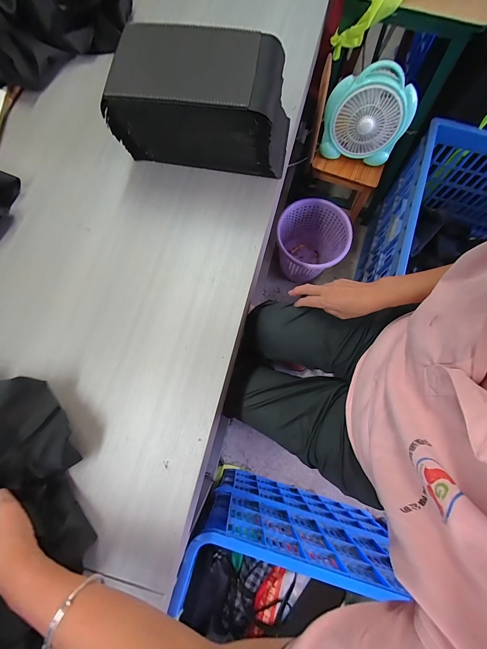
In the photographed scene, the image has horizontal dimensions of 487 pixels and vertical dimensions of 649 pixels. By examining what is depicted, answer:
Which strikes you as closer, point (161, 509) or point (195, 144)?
point (161, 509)

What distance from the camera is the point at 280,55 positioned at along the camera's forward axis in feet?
1.508

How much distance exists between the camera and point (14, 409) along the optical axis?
1.179ft

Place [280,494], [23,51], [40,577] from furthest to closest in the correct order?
[280,494]
[23,51]
[40,577]

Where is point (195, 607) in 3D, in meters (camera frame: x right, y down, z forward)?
(-0.099, 0.582, 0.579)

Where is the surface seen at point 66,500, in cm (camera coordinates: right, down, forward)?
(-24.2, 24.1, 38.5)

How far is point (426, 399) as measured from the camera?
11.32 inches

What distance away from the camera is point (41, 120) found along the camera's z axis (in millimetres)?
613

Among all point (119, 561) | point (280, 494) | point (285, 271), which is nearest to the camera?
point (119, 561)

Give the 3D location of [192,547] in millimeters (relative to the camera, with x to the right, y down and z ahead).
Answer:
(-92, 401, 507)

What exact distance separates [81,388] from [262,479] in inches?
32.47

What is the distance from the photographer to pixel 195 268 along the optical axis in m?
0.506

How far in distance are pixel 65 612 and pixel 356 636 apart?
0.269 metres

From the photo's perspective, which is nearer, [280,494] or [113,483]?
[113,483]

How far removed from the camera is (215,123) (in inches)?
17.29

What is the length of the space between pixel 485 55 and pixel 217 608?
1.513 meters

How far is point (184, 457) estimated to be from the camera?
423mm

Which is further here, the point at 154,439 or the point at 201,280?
the point at 201,280

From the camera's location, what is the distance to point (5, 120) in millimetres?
594

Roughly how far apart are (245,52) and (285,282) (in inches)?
34.07

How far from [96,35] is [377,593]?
1223 mm

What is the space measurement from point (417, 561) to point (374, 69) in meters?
1.000

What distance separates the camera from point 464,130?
87.8 centimetres
